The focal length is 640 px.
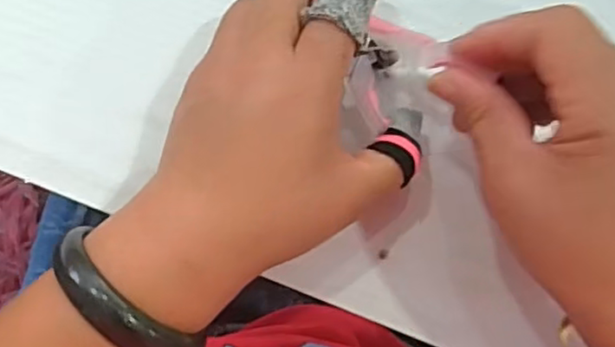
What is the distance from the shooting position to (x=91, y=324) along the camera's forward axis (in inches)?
8.91

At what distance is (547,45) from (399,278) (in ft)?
0.39

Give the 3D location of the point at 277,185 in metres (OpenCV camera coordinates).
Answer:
(-0.012, 0.004, 0.241)

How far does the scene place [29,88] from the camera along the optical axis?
0.29m

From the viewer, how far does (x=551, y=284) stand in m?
0.24

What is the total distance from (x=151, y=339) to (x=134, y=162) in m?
0.09

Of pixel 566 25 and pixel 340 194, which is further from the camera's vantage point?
pixel 340 194

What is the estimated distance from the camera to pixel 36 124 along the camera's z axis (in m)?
0.28

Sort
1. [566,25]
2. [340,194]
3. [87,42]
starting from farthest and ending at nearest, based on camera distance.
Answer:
[87,42] > [340,194] > [566,25]

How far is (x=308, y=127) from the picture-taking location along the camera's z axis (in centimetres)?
24.1

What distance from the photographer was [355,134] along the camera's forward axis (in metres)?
0.30

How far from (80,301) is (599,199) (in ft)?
0.58

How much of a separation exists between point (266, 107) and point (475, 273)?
13.0cm

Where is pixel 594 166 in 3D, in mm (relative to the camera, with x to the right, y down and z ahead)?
(87, -3, 219)

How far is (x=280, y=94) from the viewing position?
0.24 m

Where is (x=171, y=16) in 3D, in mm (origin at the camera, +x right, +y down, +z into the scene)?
(-66, -76, 298)

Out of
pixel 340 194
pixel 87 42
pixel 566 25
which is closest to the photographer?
pixel 566 25

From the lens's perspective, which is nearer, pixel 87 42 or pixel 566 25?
pixel 566 25

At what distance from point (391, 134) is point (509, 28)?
0.06m

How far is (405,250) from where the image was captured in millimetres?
301

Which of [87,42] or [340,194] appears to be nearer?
[340,194]

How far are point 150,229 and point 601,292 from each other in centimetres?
15.3

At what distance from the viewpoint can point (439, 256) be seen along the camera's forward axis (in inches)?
11.96
